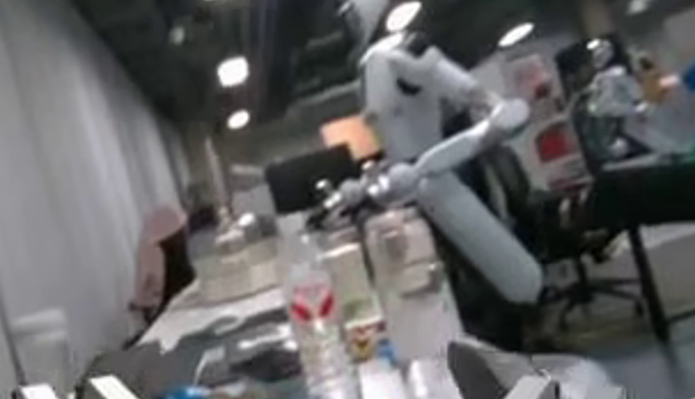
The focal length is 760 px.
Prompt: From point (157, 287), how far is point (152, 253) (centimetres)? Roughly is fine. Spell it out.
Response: twenty-three centimetres

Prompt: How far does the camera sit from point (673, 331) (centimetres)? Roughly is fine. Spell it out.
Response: three hundred twenty-four centimetres

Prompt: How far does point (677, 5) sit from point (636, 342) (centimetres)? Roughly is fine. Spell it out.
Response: three hundred seventy centimetres

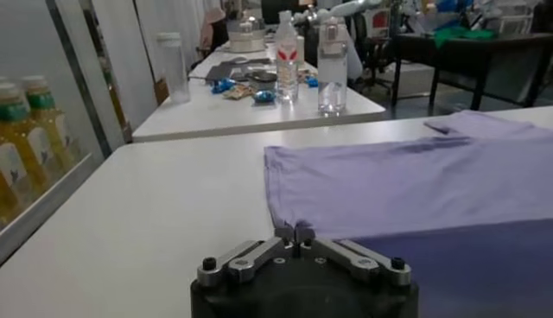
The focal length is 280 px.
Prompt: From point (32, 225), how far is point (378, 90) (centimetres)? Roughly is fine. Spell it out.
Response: three hundred sixty-nine centimetres

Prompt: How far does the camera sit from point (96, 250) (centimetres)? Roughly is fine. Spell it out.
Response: thirty-one centimetres

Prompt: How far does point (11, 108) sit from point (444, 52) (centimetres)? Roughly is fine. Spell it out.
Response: two hundred sixty centimetres

